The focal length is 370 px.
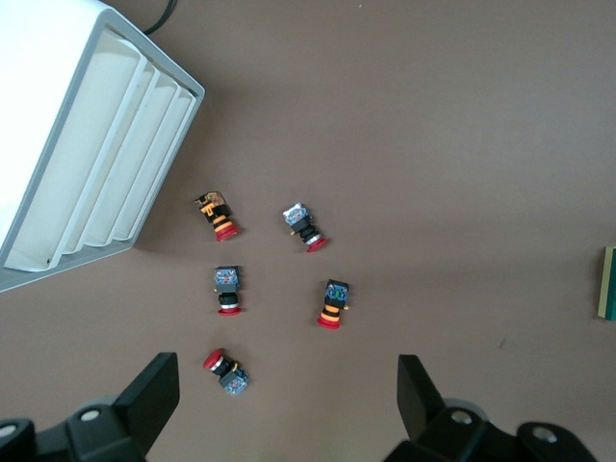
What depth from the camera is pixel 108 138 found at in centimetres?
39.9

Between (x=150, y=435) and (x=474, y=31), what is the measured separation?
26.42 inches

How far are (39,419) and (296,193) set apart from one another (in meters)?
0.615

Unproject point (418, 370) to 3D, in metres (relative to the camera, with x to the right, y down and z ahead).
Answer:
(0.039, 0.049, 0.135)

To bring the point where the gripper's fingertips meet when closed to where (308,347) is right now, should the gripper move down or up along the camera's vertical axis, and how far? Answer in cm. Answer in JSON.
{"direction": "down", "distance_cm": 13.3}

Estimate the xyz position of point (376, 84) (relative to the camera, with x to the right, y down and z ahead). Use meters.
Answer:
(0.104, -0.239, 0.589)

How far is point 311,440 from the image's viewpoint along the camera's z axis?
2.196ft

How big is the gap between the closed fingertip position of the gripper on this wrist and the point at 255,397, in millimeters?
552

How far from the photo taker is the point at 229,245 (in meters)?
0.624

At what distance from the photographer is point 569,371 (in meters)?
0.650

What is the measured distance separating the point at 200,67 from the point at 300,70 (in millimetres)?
159

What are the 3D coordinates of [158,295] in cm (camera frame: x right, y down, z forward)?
(-26.1, 10.4, 63.6)

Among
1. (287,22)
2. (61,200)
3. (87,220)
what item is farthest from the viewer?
(287,22)

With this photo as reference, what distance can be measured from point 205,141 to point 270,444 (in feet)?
1.781

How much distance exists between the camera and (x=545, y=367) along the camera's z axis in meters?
0.649

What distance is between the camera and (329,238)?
622 mm

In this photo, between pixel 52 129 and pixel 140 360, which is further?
pixel 140 360

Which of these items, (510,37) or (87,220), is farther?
(510,37)

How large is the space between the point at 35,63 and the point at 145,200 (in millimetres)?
295

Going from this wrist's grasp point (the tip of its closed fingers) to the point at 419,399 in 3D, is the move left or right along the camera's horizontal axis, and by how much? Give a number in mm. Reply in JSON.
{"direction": "right", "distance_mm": 45}

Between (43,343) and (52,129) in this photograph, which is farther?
(43,343)

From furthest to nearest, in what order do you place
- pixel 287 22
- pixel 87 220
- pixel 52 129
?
pixel 287 22
pixel 87 220
pixel 52 129

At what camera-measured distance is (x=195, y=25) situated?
1.900 ft

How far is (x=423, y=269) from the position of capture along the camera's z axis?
62.8cm

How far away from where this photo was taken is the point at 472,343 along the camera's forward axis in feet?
2.114

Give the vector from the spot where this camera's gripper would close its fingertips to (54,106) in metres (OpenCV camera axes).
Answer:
(-0.208, -0.172, 0.151)

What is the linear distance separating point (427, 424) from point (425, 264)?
538 millimetres
